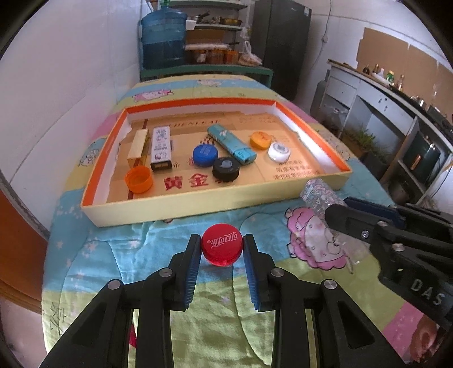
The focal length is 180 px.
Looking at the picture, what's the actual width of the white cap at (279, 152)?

It measures about 29 mm.

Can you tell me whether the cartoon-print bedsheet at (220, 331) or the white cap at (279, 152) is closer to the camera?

Going with the cartoon-print bedsheet.

